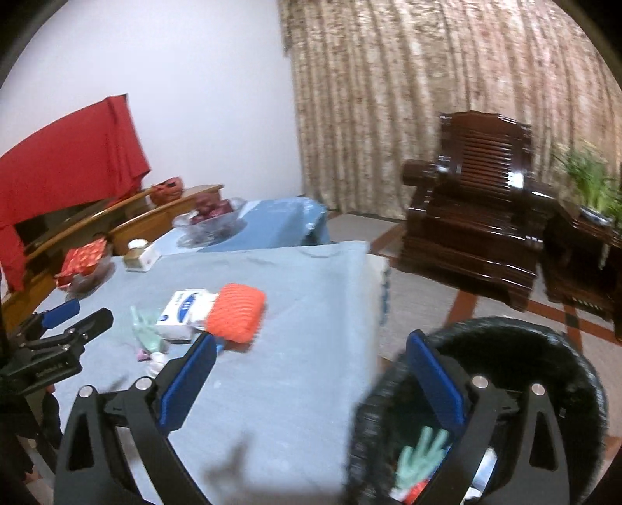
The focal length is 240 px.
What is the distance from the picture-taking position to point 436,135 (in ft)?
4.85

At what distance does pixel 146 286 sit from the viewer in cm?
51.3

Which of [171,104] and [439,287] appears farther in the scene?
[171,104]

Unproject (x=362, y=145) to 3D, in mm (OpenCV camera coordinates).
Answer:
(479, -1102, 1988)

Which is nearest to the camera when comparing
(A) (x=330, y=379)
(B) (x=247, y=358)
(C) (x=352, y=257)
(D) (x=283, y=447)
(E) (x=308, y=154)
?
(D) (x=283, y=447)

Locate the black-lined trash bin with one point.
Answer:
(544, 350)

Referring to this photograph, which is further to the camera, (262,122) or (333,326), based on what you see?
(262,122)

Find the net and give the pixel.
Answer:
[236,312]

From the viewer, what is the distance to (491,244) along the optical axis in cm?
89.5

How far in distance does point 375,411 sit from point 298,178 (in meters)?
2.65

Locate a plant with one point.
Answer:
[594,187]

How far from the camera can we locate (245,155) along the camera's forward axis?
6.514 feet

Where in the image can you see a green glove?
(421, 454)

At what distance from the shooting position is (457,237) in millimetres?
1017

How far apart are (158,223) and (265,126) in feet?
4.79

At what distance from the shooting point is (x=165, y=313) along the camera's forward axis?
0.34 m

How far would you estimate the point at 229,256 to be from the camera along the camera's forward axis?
1.786 feet

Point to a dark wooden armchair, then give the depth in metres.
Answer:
(478, 206), 1.248 metres

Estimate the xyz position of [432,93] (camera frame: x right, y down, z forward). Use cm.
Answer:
(94.1, -131.8, 131.0)

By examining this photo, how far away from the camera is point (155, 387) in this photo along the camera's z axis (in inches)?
2.47

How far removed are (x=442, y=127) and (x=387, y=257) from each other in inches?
40.61

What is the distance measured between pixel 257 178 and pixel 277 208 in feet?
4.56
